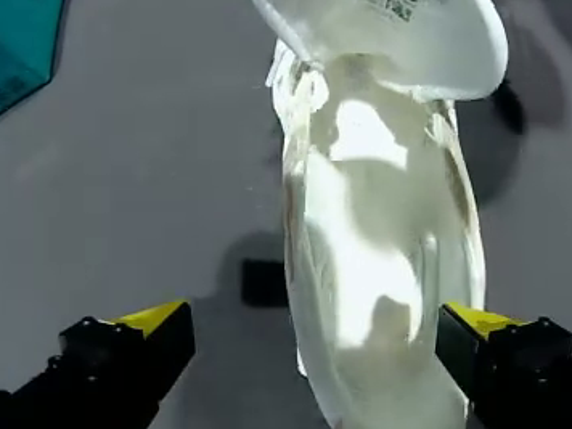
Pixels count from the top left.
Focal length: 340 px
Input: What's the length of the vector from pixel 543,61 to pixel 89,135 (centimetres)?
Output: 38.0
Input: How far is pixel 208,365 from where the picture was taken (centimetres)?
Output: 21.9
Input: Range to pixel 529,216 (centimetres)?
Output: 19.6
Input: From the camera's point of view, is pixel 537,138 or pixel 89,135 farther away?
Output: pixel 89,135
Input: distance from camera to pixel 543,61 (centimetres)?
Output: 19.8
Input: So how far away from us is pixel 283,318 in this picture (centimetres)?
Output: 21.5
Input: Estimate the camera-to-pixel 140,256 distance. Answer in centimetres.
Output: 22.9
